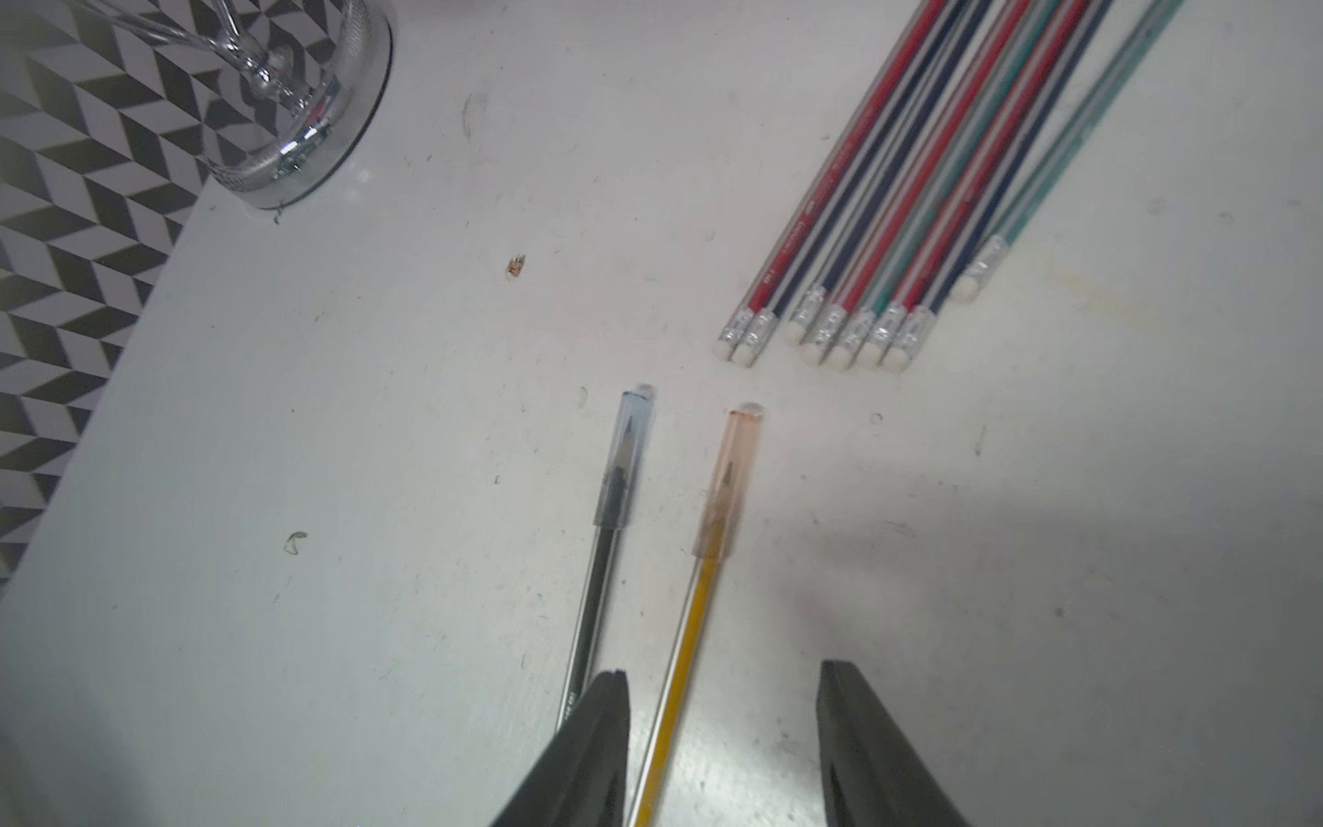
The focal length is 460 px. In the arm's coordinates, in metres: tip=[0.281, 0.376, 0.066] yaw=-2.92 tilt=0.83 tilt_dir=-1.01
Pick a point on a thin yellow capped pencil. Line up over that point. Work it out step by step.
Thin yellow capped pencil: pixel (694, 628)
Going straight down, the gripper lands at: (756, 663)
Offset right in the picture: about -0.021 m
Offset up in the picture: about 0.009 m
Picture right, in the arm's axes = (cos(yaw), sin(yaw)) = (cos(-2.92), sin(-2.92)) = (-0.976, -0.220)
Picture up, in the arm's axes = (-sin(yaw), cos(yaw)) = (0.220, -0.976)
Move = offset right * picture right + offset up * picture up = -0.021 * (-0.976, -0.220) + 0.009 * (0.220, -0.976) = (0.022, -0.004) m
Goal = tip + move = (0.281, 0.376) + (0.022, -0.004) = (0.303, 0.372) m
Length of the move = sqrt(0.022^2 + (-0.004)^2) = 0.022 m
Lined up before the move (within 0.02 m)? 0.022 >= 0.02, so no
